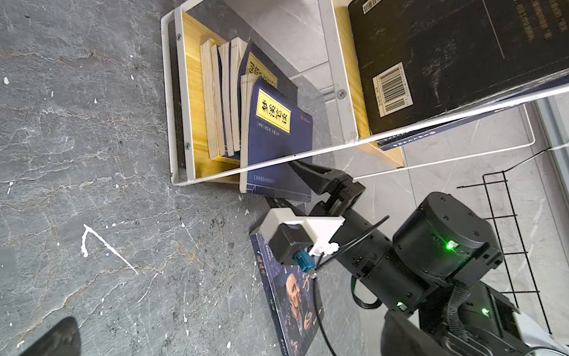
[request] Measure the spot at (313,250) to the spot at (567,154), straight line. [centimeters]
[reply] Roughly 73.6 cm in a straight line.
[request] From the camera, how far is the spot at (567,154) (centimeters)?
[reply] Its depth is about 76.8 cm.
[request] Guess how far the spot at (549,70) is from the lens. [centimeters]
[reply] I'd say 22.8 cm.
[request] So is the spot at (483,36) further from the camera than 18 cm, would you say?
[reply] yep
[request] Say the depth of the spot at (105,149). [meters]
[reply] Approximately 0.268 m.
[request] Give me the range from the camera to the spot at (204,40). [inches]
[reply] Somewhere near 15.1 in.
